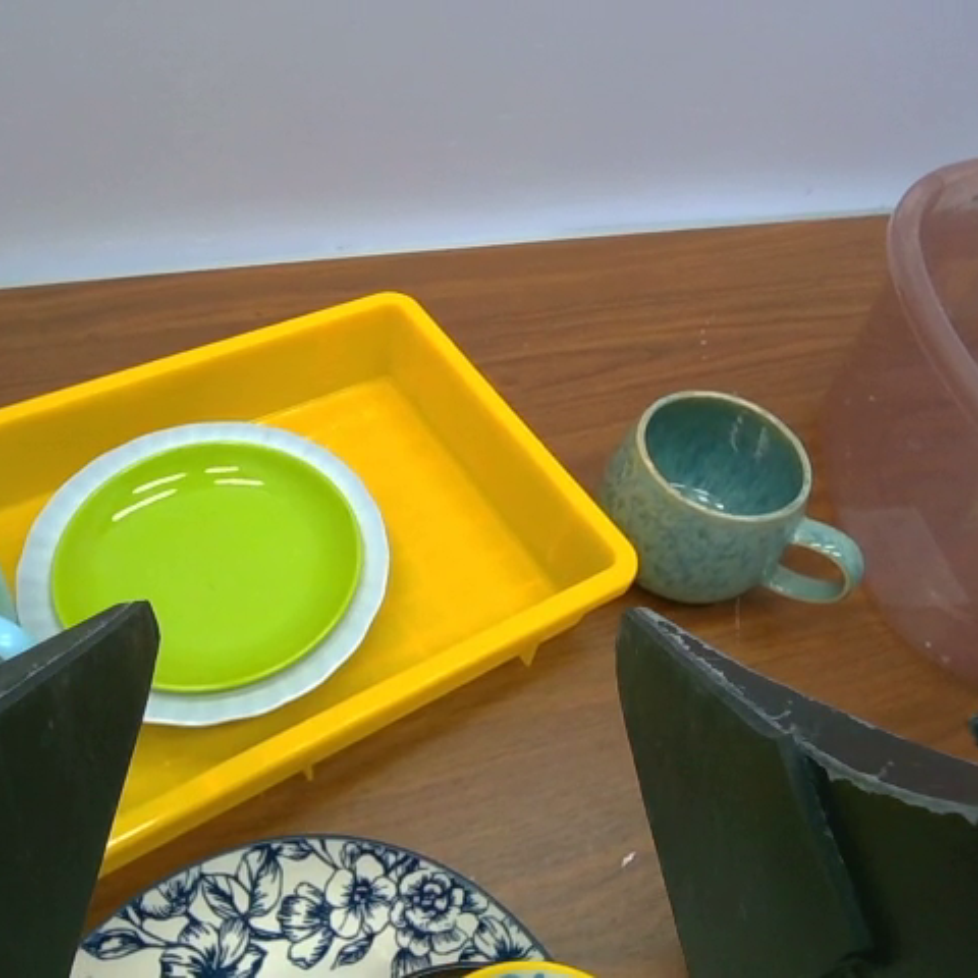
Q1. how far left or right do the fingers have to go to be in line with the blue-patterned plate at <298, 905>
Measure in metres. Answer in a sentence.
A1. Laterally, the blue-patterned plate at <298, 905> lies away from the gripper tips by 0.040 metres to the left.

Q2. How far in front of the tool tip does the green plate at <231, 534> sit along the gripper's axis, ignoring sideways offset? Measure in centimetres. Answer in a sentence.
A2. The approach-axis offset between the TCP and the green plate at <231, 534> is 18.9 centimetres.

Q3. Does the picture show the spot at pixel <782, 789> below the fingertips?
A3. Yes.

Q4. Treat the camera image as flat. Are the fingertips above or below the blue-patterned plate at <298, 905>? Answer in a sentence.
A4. In the camera image, the fingertips are above the blue-patterned plate at <298, 905>.

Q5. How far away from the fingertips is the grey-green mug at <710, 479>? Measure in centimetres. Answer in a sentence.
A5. The gap from the gripper tips to the grey-green mug at <710, 479> is around 37.7 centimetres.

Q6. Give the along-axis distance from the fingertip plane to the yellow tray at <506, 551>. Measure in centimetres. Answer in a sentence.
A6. The forward offset of the yellow tray at <506, 551> from the gripper's fingertips along the tool axis is 20.5 centimetres.

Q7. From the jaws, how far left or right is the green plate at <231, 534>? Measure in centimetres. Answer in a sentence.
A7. The arm's lateral step to align the jaws with the green plate at <231, 534> is 9.5 centimetres to the left.

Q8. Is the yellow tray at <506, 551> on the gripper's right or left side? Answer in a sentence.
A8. Relative to the gripper, the yellow tray at <506, 551> is on the right.

